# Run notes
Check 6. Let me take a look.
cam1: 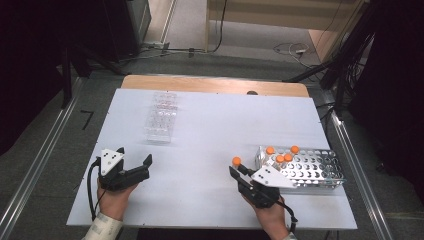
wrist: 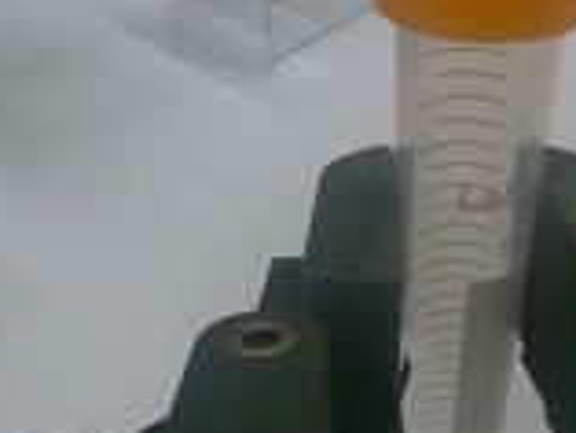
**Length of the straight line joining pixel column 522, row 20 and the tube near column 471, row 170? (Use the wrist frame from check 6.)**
16mm

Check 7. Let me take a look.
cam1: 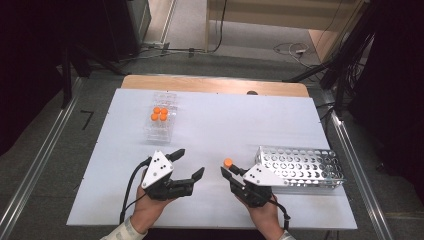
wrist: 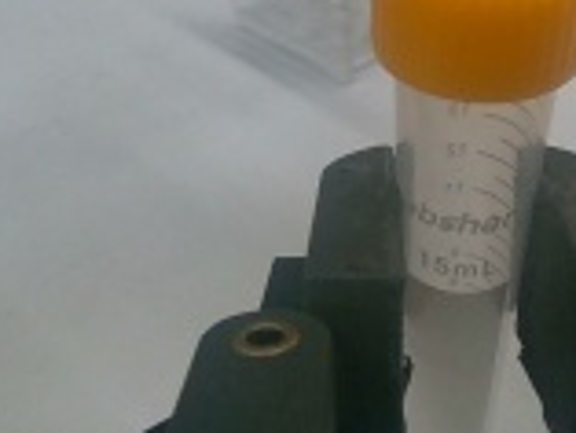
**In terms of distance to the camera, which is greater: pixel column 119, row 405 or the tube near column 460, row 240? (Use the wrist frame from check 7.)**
pixel column 119, row 405

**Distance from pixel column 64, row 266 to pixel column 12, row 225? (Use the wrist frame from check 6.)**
32mm

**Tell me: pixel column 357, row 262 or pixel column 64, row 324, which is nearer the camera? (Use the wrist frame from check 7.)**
pixel column 357, row 262

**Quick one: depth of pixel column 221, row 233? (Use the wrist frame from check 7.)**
277mm

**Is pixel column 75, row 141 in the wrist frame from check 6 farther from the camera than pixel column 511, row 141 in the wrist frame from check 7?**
yes

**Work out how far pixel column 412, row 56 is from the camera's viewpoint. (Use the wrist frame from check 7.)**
61mm

